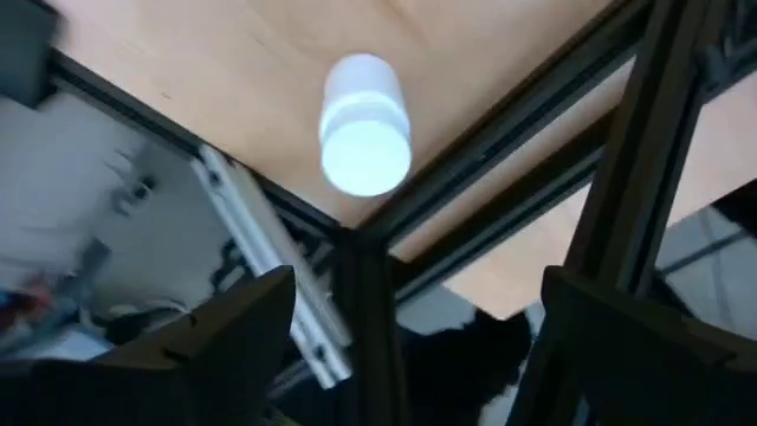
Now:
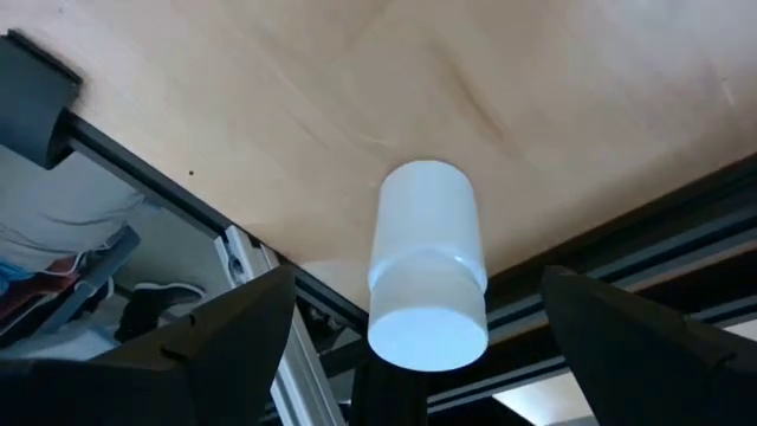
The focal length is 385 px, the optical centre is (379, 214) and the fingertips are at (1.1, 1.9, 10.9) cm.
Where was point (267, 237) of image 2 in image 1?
[239, 154]
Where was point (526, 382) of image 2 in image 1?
[467, 261]
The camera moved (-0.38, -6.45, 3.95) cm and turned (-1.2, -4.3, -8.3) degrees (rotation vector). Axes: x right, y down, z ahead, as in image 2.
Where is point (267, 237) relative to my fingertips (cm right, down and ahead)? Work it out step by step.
In image 1: (239, 154)
Lens distortion: small
Without the rotation = (239, 154) rotated by (1.2, 4.3, 8.3) degrees = (281, 130)
Parallax in y = 130 − 237 = -107 px
Pixels from centre = 130 − 214 = -84 px
Depth = (focal length × move down − pixels from centre × move ahead) ÷ parallax = (385 × (-6.45) − (-84) × 3.95) ÷ (-107) = (-2483.25 − (-331.8)) ÷ (-107) = -2151.45 ÷ (-107) = 20.1 cm
Right of the camera = (x − centre x) × depth ÷ focal length = (267 − 379) × 20.1 ÷ 385 = -5.8 cm
Down from the camera = (y − centre y) × depth ÷ focal length = (237 − 214) × 20.1 ÷ 385 = 1.2 cm
Offset = (right, down, depth) − fingertips = (-5.8, 1.2, 20.1) − (1.1, 1.9, 10.9) = (-6.9, -0.7, 9.2) cm
Is that point where the fingertips would close? no
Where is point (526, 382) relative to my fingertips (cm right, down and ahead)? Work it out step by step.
In image 1: (467, 261)
Lens distortion: small
Without the rotation = (467, 261) rotated by (1.2, 4.3, 8.3) degrees = (490, 268)
Parallax in y = 268 − 382 = -114 px
Pixels from centre = 268 − 214 = 54 px
Depth = (focal length × move down − pixels from centre × move ahead) ÷ parallax = (385 × (-6.45) − 54 × 3.95) ÷ (-114) = (-2483.25 − 213.3) ÷ (-114) = -2696.55 ÷ (-114) = 23.7 cm
Right of the camera = (x − centre x) × depth ÷ focal length = (526 − 379) × 23.7 ÷ 385 = 9.0 cm
Down from the camera = (y − centre y) × depth ÷ focal length = (382 − 214) × 23.7 ÷ 385 = 10.3 cm
Offset = (right, down, depth) − fingertips = (9.0, 10.3, 23.7) − (1.1, 1.9, 10.9) = (7.9, 8.4, 12.8) cm
Is that point where the fingertips would close? no
